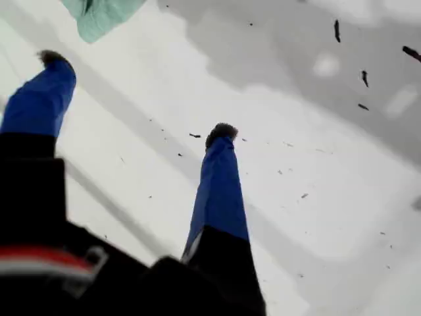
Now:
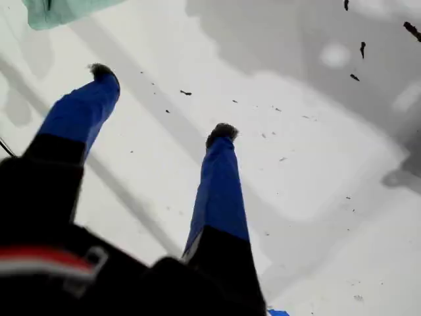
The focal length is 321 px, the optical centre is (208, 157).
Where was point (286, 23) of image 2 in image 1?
[283, 59]
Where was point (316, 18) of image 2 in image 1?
[313, 51]
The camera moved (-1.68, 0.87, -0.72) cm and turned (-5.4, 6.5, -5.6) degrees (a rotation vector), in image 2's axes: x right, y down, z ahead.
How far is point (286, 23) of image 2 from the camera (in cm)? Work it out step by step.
Match in image 1: (283, 59)
Lens distortion: small
With the camera's turn undone = (283, 59) rotated by (5.4, -6.5, 5.6) degrees = (258, 34)
Disparity in x = 258 − 286 = -28 px
Pixels from centre = 258 − 208 = 50 px
Depth = (focal length × move right − pixels from centre × move ahead) ÷ disparity = (321 × (-1.68) − 50 × (-0.72)) ÷ (-28) = (-539.28 − (-36)) ÷ (-28) = -503.28 ÷ (-28) = 18.0 cm
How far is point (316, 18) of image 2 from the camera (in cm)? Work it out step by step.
Match in image 1: (313, 51)
Lens distortion: small
With the camera's turn undone = (313, 51) rotated by (5.4, -6.5, 5.6) degrees = (288, 30)
Disparity in x = 288 − 316 = -28 px
Pixels from centre = 288 − 208 = 80 px
Depth = (focal length × move right − pixels from centre × move ahead) ÷ disparity = (321 × (-1.68) − 80 × (-0.72)) ÷ (-28) = (-539.28 − (-57.6)) ÷ (-28) = -481.68 ÷ (-28) = 17.2 cm
